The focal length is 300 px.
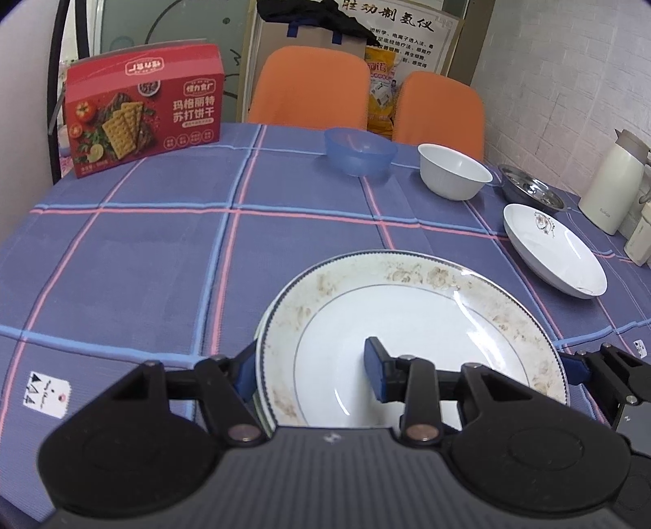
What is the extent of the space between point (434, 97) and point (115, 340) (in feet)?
3.557

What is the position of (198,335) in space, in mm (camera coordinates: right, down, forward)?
(-89, 42, 177)

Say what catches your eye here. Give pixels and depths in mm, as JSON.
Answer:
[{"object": "large floral plate", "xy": [411, 334], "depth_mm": 180}, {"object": "white bowl", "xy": [454, 175], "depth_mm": 351}, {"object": "shallow white dish", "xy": [553, 252], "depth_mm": 354}, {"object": "checked tablecloth", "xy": [143, 261], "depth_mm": 211}]

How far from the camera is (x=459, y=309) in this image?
195mm

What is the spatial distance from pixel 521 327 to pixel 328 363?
0.127 m

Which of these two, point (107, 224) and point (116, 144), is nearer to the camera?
point (107, 224)

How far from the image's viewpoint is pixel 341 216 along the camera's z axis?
0.308 metres

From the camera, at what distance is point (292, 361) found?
145 mm

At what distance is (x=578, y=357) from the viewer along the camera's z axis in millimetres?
136

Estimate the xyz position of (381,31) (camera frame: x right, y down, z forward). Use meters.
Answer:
(0.199, -1.071, 1.040)

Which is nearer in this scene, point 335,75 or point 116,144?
point 116,144

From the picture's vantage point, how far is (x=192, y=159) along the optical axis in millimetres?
350

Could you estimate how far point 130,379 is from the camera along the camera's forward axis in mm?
74

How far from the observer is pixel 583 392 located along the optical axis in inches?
7.46

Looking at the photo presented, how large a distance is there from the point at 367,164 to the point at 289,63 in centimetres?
66.3

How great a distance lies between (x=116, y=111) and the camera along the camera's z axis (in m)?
0.268

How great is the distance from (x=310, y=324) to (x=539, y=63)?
125.9 centimetres
